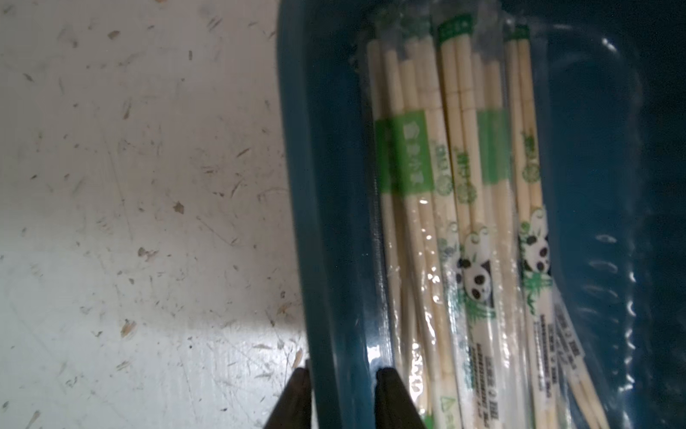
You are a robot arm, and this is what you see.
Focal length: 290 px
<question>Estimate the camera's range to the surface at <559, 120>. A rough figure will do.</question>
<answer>5 inches</answer>
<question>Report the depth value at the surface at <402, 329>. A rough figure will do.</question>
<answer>5 inches</answer>
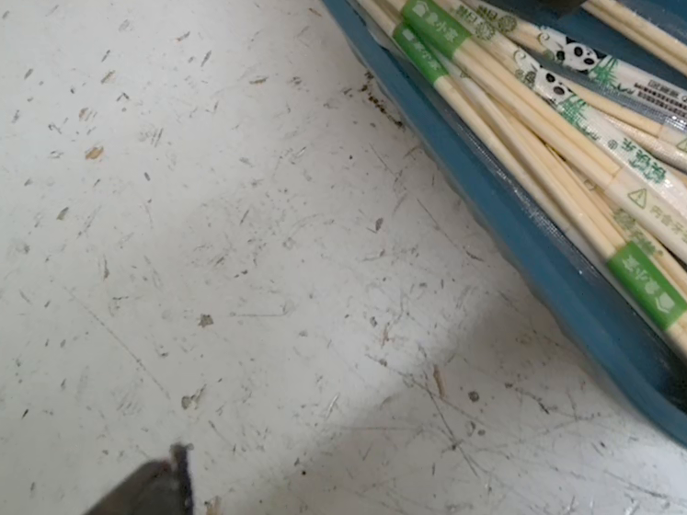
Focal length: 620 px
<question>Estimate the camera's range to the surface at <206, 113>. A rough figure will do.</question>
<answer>10 inches</answer>
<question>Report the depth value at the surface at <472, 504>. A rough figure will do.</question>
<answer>8 inches</answer>
